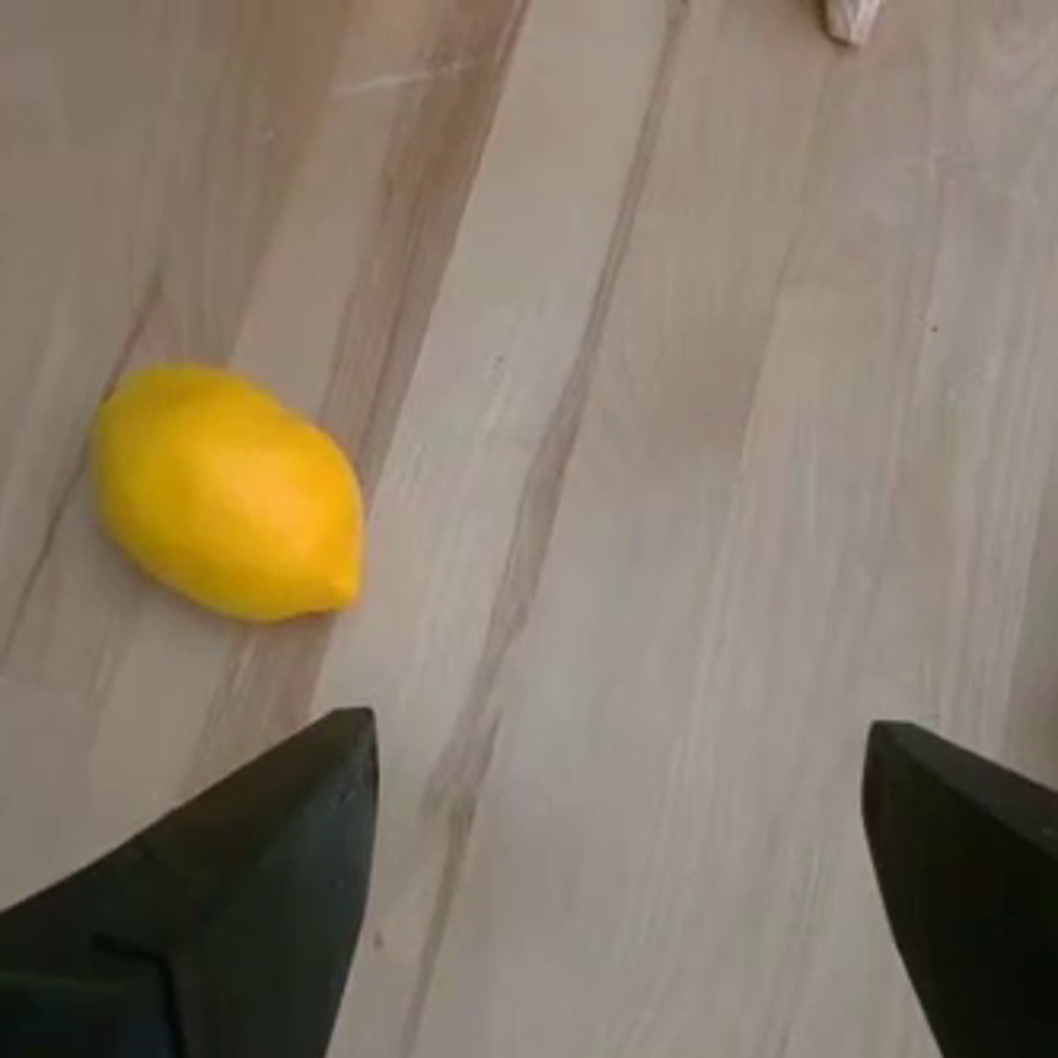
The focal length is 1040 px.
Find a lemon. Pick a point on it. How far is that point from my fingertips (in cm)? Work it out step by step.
Where the fingertips would meet: pixel (638, 757), depth ~ 10.9 cm
Lemon: pixel (231, 489), depth ~ 21.9 cm
Ahead = object depth - fingertip depth = 21.9 - 10.9 = 11.0 cm
Right of the fingertips ~ -7.6 cm
Down from the fingertips ~ -3.8 cm
Distance = sqrt(ahead**2 + right**2 + down**2) = sqrt(11.0**2 + (-7.6)**2 + (-3.8)**2) = 13.9 cm
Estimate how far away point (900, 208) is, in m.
0.317
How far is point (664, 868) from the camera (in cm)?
26.8
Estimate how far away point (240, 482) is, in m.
0.220
